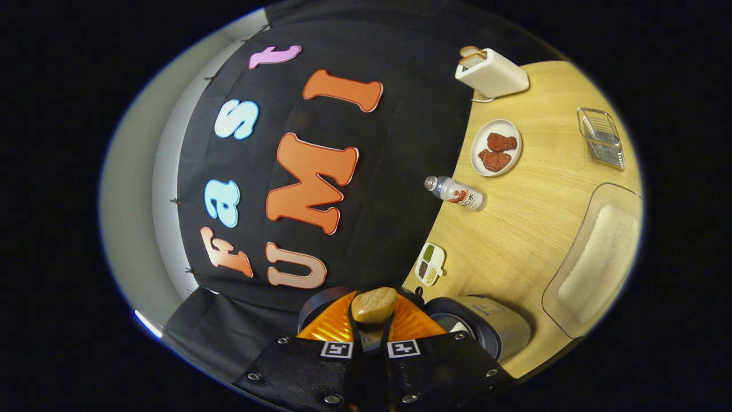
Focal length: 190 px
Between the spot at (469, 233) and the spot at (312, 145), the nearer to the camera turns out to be the spot at (469, 233).
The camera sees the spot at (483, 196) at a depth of 46.1 centimetres.
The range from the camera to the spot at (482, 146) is 49.7 centimetres.
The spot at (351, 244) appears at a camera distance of 78.3 centimetres.
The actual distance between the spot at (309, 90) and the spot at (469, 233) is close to 83.0 centimetres.
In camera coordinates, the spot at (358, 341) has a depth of 6.6 centimetres.
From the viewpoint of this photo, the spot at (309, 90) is 54.8 centimetres away.
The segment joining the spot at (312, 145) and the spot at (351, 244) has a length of 48.9 centimetres.
